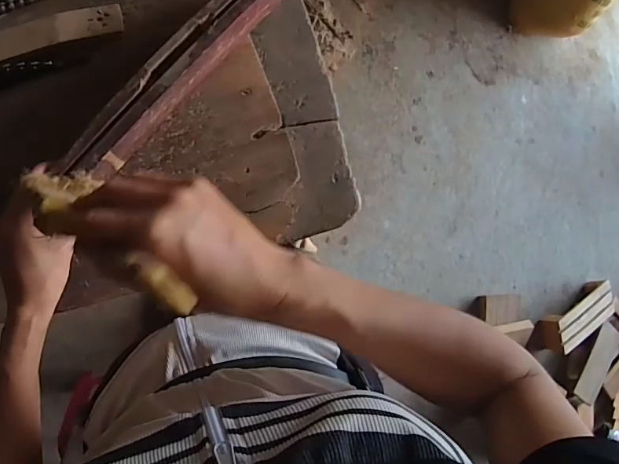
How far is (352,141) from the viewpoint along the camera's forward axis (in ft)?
4.68

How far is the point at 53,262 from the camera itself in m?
0.37

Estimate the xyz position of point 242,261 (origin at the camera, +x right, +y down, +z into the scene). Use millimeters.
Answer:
(-39, 17, 284)

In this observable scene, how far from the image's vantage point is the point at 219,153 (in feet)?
1.58

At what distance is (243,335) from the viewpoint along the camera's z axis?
40.7cm

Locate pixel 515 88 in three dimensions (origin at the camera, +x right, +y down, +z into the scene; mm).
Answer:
(790, -498, 1618)

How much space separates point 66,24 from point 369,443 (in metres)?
0.47

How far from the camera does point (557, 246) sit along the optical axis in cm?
159.5

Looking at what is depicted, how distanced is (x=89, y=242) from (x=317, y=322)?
0.15m

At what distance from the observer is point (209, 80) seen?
0.48 metres

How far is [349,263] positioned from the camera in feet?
4.55

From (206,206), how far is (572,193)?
174.8 centimetres

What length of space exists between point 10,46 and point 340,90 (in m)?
1.16

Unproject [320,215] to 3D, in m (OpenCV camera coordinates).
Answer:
(0.012, -0.018, 0.526)

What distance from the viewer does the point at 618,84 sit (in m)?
1.84

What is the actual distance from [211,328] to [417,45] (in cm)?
138.5

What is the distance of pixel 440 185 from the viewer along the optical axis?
149.7 cm

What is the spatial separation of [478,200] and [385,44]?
0.58 meters
